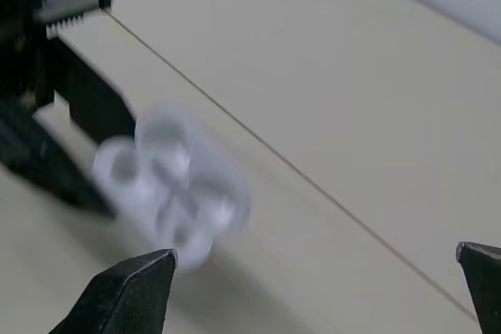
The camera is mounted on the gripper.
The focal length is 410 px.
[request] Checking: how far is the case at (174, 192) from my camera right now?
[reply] about 150mm
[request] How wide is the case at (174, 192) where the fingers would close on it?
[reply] about 43mm
